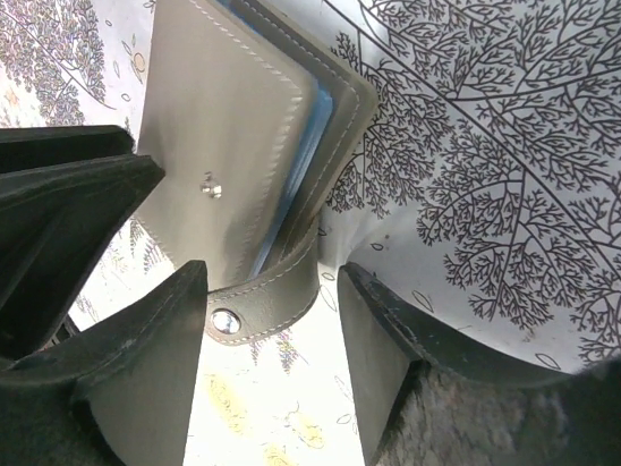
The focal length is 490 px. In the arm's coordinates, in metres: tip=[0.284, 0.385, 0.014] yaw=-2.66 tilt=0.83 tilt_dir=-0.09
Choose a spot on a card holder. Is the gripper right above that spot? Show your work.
Card holder: pixel (243, 75)
Where the gripper would land: (274, 272)
Offset right in the image ≈ -0.008 m
Offset up in the image ≈ 0.058 m
Image right, in the arm's axes = (cos(yaw), sin(yaw)) = (cos(-2.66), sin(-2.66)) = (-0.886, -0.463)
Image up, in the arm's axes = (-sin(yaw), cos(yaw)) = (0.463, -0.886)
Move = offset right × image right + offset up × image up = -0.008 × (-0.886, -0.463) + 0.058 × (0.463, -0.886) = (0.034, -0.048) m
Goal = tip + move = (0.284, 0.385) + (0.034, -0.048) = (0.318, 0.337) m
Distance to move = √(0.034² + (-0.048)²) = 0.059 m
Lined up (within 0.02 m)? 0.059 ≥ 0.02, so no
